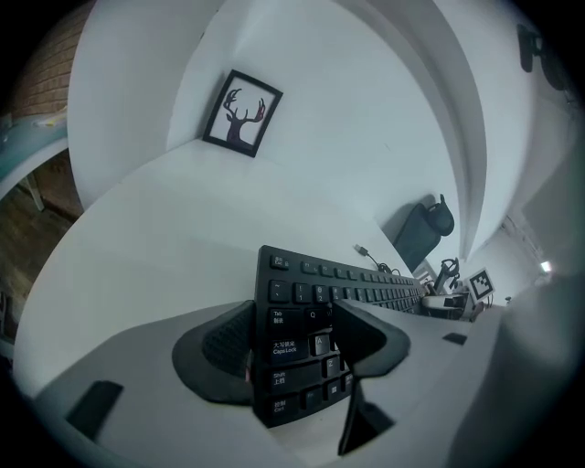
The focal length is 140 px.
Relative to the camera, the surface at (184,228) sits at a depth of 11.9 cm.
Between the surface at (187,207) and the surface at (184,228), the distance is 3.2 cm.
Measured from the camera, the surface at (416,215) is 60.4 cm away.
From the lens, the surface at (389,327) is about 5.7 cm away.
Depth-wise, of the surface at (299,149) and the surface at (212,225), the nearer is the surface at (212,225).
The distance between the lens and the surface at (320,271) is 12.2 cm.
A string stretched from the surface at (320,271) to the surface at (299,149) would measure 41.3 cm.
